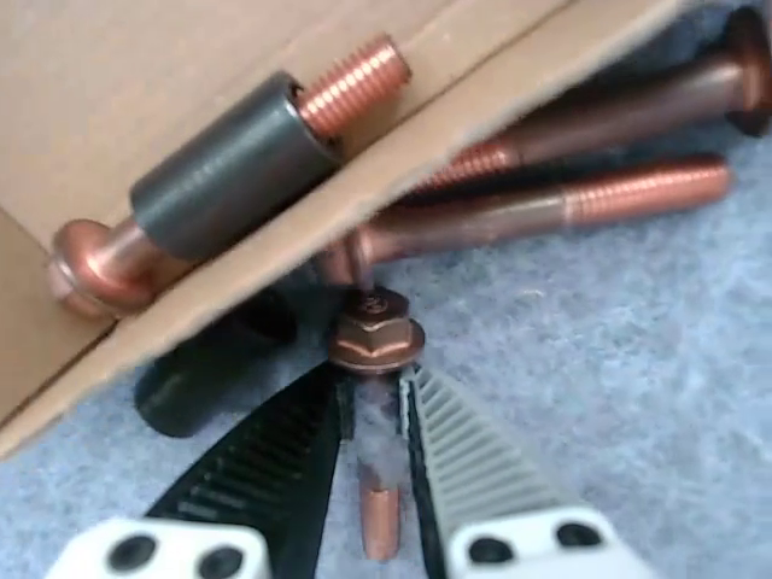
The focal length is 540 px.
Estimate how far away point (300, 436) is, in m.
0.102
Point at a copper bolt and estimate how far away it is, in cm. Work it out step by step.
Pixel: (692, 181)
Opposite edges: (318, 257), (726, 166)
Apparent span = √((726 − 318)² + (257 − 166)²) = 418 px
Real span ≈ 7.8 cm
Distance from the camera = focal length × real span / apparent span = 540 × 7.8 / 418 = 10.1 cm
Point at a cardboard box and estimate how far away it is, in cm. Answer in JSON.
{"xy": [157, 87], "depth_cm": 10.3}
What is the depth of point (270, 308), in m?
0.119
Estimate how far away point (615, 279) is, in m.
0.111
